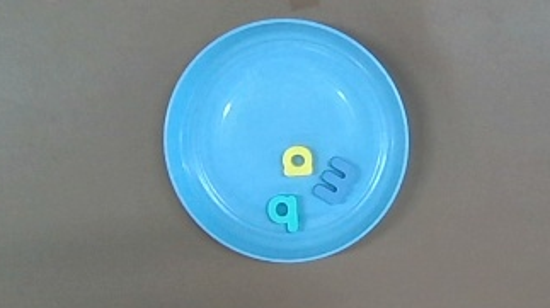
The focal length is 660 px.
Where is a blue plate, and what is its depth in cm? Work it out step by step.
Pixel: (278, 85)
Edges: (164, 140), (407, 140)
Size in pixels = 407 − 164 = 243 px
True size ≈ 19.7 cm
Distance = focal length × true size / size in pixels = 660 × 19.7 / 243 = 53.5 cm
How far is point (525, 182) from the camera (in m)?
0.563
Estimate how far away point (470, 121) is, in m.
0.556
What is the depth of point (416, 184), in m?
0.562
